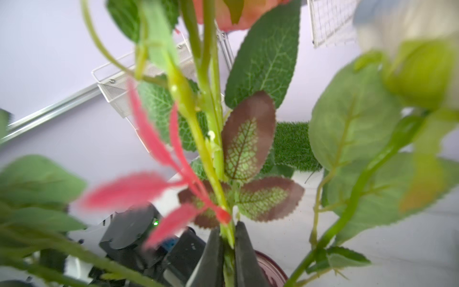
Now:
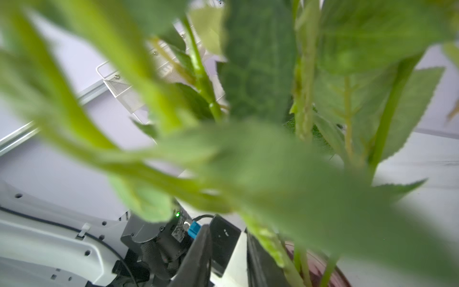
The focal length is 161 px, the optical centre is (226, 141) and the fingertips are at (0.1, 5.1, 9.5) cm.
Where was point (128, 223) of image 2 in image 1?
[107, 228]
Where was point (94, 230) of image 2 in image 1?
[74, 233]
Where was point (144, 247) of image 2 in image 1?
[120, 254]
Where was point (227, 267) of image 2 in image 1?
[190, 277]
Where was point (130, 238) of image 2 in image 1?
[108, 244]
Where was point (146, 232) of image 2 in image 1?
[124, 238]
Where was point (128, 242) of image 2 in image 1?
[106, 248]
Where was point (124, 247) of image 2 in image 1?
[102, 252]
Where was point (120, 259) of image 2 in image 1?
[97, 264]
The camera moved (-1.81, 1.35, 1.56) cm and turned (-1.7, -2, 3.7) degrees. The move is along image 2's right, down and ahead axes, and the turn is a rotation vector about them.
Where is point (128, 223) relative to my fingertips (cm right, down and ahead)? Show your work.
Match in image 1: (107, 228)
Lens distortion: small
Corrected for the turn = (107, 228) rotated by (1.7, 2, -3.7) degrees = (123, 227)
Shift in x = 123 - 128 = -5 px, too small to triangulate
Estimated depth ≈ 19.3 cm
Right of the camera ≈ -11.9 cm
Down from the camera ≈ 9.2 cm
Offset = (right, down, depth) - fingertips = (-11.9, 9.2, 19.3) - (0.1, 5.1, 9.5) = (-12.0, 4.1, 9.8) cm
Would closing now pinch that exact spot? no
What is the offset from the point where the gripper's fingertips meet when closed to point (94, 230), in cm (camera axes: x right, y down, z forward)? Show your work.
Match in image 1: (74, 233)
Lens distortion: small
Corrected for the turn = (74, 233) rotated by (1.7, 2, -3.7) degrees = (92, 233)
Shift in y = 233 - 230 = 3 px, too small to triangulate
Estimated depth ≈ 21.5 cm
Right of the camera ≈ -17.8 cm
Down from the camera ≈ 11.2 cm
Offset = (right, down, depth) - fingertips = (-17.8, 11.2, 21.5) - (0.1, 5.1, 9.5) = (-17.9, 6.1, 12.0) cm
Would closing now pinch that exact spot? no
